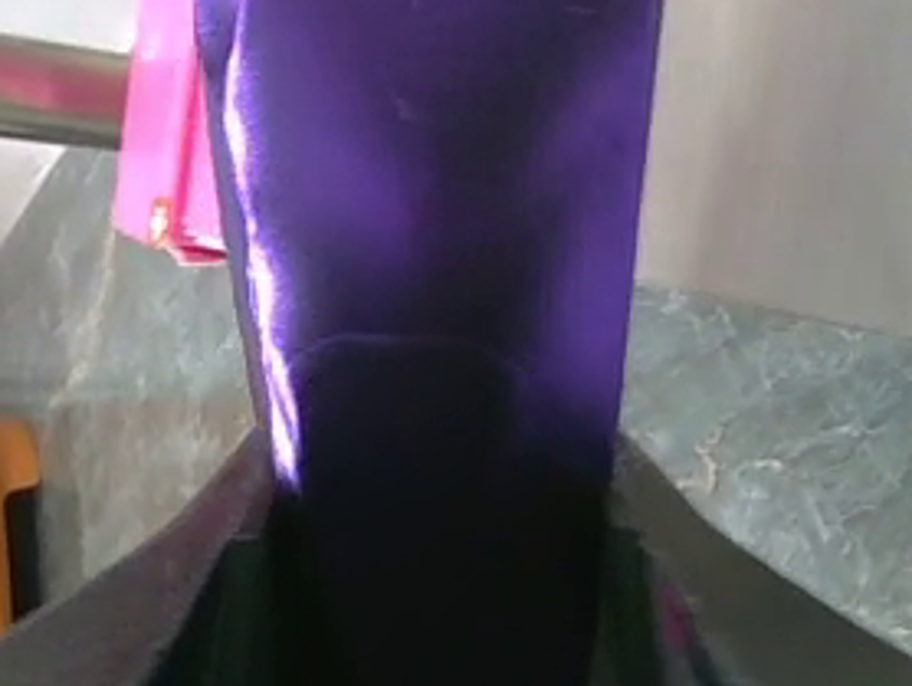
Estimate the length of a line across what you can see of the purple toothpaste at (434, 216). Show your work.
True size ~ 3.5 cm
Edges: (224, 216), (638, 216)
Size in pixels = 638 - 224 = 414 px
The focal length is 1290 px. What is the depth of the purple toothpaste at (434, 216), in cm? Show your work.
Distance from the camera = focal length * true size / size in pixels = 1290 * 3.5 / 414 = 10.9 cm
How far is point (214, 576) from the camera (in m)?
0.097
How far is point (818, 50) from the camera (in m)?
0.169
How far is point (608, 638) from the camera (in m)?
0.117
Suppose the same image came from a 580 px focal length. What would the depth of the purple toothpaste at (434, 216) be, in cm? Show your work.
Distance from the camera = focal length * true size / size in pixels = 580 * 3.5 / 414 = 4.9 cm
